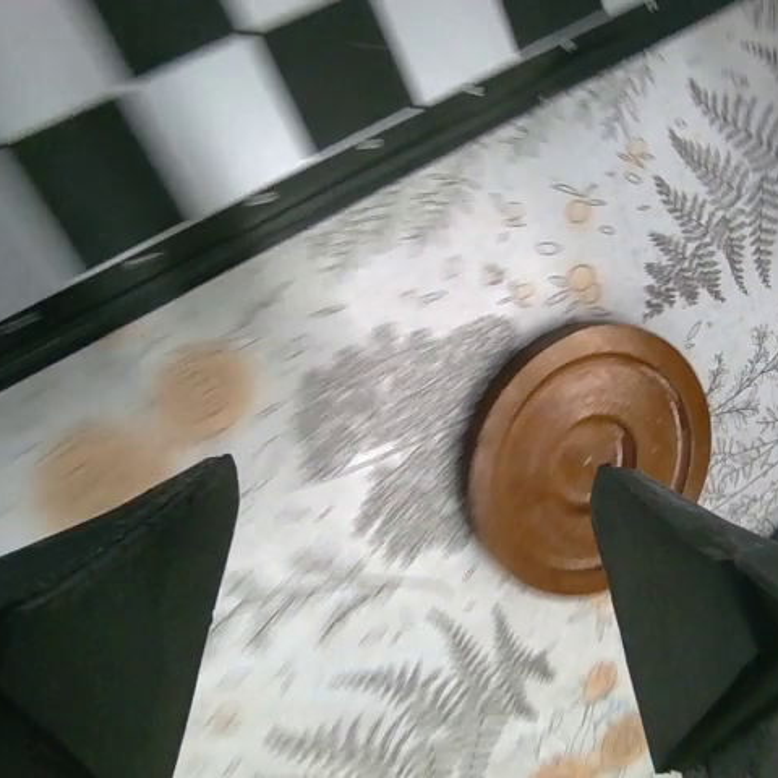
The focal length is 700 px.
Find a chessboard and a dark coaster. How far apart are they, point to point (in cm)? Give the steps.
Chessboard: at (42, 145), depth ≈ 17.1 cm
Dark coaster: at (592, 404), depth ≈ 26.3 cm
Offset in the image plane ≈ 17.1 cm
Depth offset = 26.3 - 17.1 = 9.2 cm
Straight-line distance = √(offset in the image plane² + depth offset²) = √(17.1² + 9.2²) = 19.4 cm
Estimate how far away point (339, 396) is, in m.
0.23
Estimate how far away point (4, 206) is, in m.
0.17
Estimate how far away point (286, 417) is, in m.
0.23
